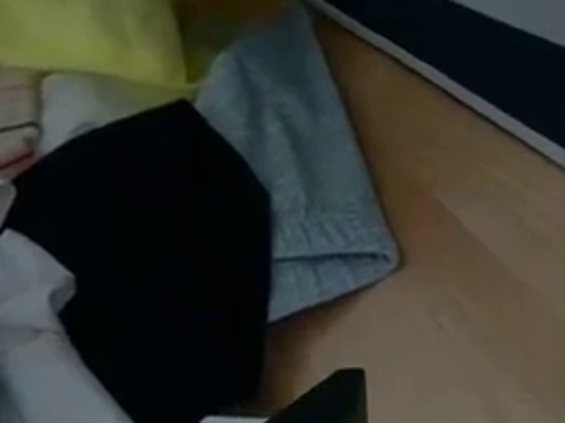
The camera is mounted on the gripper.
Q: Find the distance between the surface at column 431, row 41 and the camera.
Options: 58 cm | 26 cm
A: 26 cm
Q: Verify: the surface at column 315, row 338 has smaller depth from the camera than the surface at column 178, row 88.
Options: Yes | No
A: Yes
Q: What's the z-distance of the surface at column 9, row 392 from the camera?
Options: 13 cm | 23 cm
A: 23 cm
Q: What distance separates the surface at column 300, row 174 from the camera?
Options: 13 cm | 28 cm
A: 28 cm
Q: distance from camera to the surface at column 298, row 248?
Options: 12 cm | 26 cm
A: 26 cm
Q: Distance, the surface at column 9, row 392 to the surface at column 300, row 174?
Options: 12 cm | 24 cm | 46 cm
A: 12 cm
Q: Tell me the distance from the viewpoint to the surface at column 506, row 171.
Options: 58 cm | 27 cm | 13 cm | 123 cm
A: 27 cm
